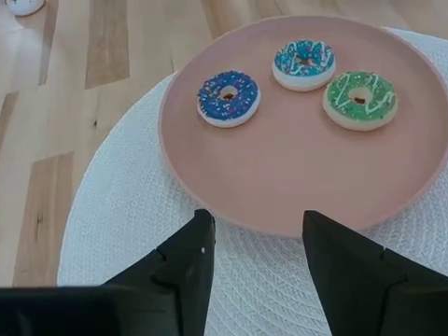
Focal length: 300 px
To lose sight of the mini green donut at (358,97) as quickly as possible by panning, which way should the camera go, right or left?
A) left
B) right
A) left
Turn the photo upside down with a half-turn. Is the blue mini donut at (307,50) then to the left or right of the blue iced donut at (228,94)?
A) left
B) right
A) left
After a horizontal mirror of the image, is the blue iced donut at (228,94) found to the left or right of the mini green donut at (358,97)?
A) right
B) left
A) right
